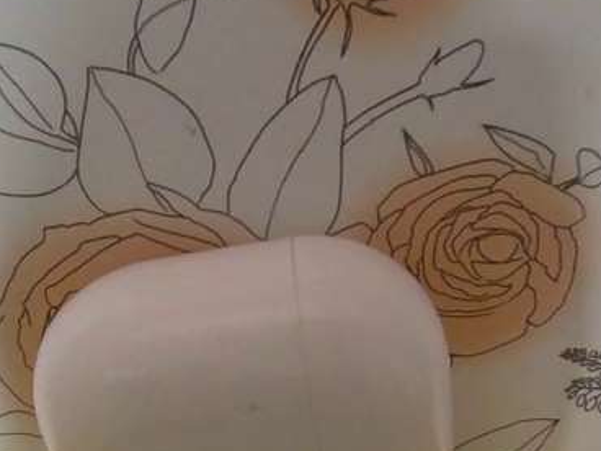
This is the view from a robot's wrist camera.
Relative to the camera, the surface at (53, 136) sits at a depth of seven centimetres.
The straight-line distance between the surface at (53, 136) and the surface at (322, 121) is three centimetres.
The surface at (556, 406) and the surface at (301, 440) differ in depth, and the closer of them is the surface at (301, 440).
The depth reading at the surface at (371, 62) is seven centimetres.
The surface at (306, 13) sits seven centimetres from the camera.
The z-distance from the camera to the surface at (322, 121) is seven centimetres.
